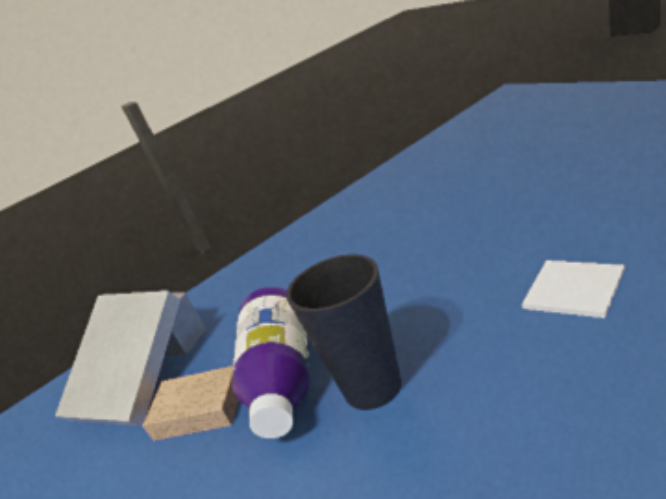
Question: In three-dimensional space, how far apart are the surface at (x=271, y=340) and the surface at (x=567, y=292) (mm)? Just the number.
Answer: 239

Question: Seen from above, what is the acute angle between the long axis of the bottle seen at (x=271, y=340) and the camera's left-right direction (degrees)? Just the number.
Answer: 85

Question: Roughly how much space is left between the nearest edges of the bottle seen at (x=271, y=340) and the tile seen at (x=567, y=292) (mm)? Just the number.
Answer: 180

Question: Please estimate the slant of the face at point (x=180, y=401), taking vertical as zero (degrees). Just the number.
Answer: 90

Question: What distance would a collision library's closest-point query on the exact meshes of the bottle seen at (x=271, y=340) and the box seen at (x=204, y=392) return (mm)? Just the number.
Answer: 9

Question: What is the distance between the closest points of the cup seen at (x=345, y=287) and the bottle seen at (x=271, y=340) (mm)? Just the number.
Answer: 17

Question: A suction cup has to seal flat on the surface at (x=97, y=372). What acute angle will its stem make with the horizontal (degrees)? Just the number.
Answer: 63

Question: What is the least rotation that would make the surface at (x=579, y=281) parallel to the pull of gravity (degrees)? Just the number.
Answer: 90

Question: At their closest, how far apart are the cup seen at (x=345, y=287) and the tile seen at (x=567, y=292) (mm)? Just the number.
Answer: 116

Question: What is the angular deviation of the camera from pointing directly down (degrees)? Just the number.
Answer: 63

